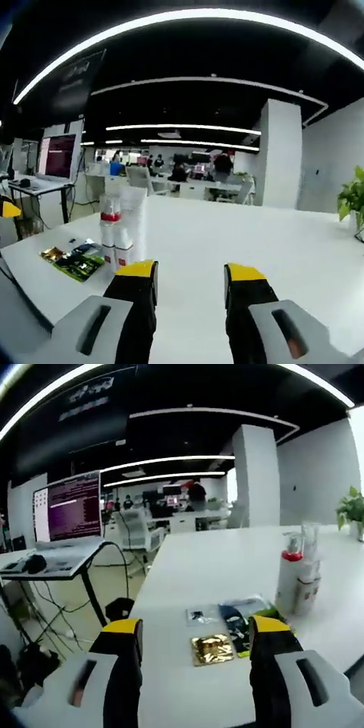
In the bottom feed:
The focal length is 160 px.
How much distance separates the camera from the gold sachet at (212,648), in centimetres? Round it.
It's roughly 22 cm from the lens.
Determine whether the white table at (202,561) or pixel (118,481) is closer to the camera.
Looks like the white table at (202,561).
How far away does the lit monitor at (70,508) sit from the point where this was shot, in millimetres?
It's about 459 mm away.
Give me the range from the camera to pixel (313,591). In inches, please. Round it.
Roughly 9 in from the viewpoint.
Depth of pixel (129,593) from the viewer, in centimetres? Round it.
Somewhere near 183 cm.
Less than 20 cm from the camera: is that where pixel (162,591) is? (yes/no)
No
